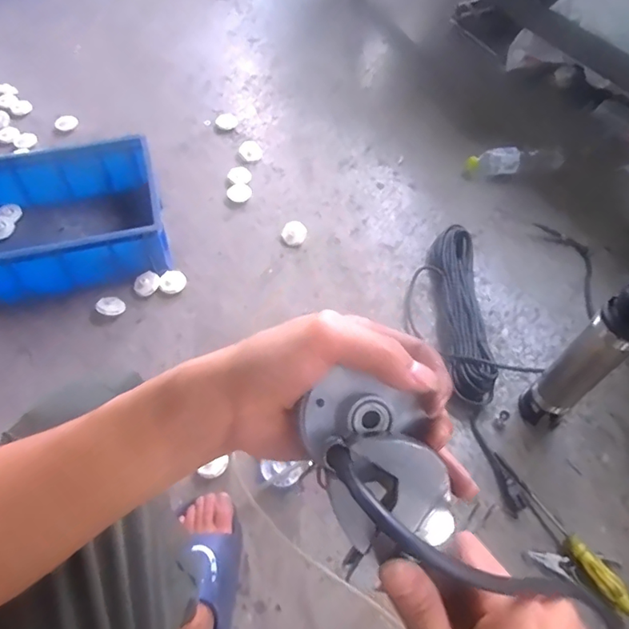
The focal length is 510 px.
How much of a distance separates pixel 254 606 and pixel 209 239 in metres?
0.726

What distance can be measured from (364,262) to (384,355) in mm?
893

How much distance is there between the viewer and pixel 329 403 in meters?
0.275

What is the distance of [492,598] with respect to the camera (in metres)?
0.259

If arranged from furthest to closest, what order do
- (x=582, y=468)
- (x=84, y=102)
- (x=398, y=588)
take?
(x=84, y=102), (x=582, y=468), (x=398, y=588)

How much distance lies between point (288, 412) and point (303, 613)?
2.021 ft

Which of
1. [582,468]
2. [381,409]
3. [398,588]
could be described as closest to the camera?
[398,588]

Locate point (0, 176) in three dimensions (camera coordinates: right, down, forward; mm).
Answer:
(-713, -314, 1101)

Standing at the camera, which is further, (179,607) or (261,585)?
(261,585)

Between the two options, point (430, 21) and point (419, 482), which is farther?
point (430, 21)

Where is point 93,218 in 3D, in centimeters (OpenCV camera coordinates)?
(-50.7, -22.2, 112.5)

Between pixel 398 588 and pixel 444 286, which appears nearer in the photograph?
pixel 398 588

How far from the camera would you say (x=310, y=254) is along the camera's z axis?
1.140 meters

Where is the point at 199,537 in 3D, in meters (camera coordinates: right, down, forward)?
(-0.166, 0.317, 0.744)

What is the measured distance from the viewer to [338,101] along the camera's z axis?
151.9cm

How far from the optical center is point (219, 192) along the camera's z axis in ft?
4.068

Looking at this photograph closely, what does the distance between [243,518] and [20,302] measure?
0.599 m

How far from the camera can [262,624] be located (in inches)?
30.04

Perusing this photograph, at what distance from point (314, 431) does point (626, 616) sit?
0.772 m

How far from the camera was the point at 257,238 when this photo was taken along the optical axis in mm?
1156

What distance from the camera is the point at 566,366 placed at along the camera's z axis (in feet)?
2.673

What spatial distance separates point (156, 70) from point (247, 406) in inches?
61.45

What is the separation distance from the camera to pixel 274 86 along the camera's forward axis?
1.534 metres
